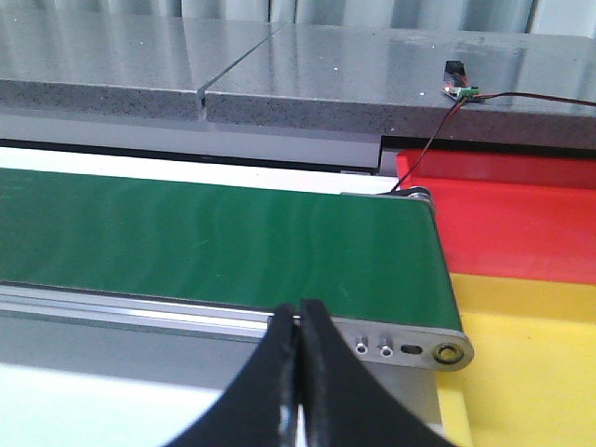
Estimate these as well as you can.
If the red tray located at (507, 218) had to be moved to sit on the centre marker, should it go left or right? left
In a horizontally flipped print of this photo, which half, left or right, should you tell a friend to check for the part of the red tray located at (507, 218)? left
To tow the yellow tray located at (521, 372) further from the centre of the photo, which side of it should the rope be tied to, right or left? right
